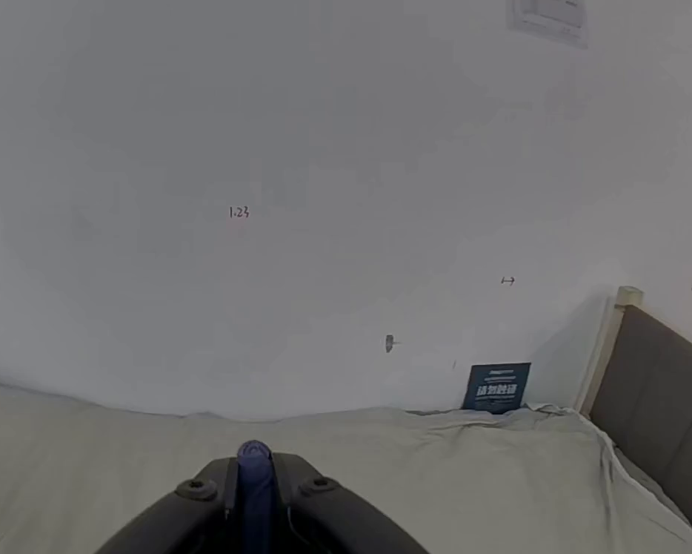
Which object, the spot at pixel (x=301, y=227) or the spot at pixel (x=478, y=385), has more distance to the camera? Answer in a sentence.
Answer:
Of the two, the spot at pixel (x=301, y=227) and the spot at pixel (x=478, y=385), the farther is the spot at pixel (x=478, y=385).
Checking: how far is the spot at pixel (x=478, y=385) from the spot at pixel (x=536, y=170)? Report lengths in centimeters. Answer in a sentence.
Answer:
A string stretched from the spot at pixel (x=478, y=385) to the spot at pixel (x=536, y=170) would measure 53.0 centimeters.
please estimate depth for the spot at pixel (x=100, y=374)
Report lengths in centimeters. Answer in a sentence.
Answer:
The spot at pixel (x=100, y=374) appears at a camera distance of 87.7 centimeters.
camera to the spot at pixel (x=536, y=170) distance pls
Report lengths in centimeters. Answer in a sentence.
Answer:
The camera is separated from the spot at pixel (x=536, y=170) by 88.9 centimeters.
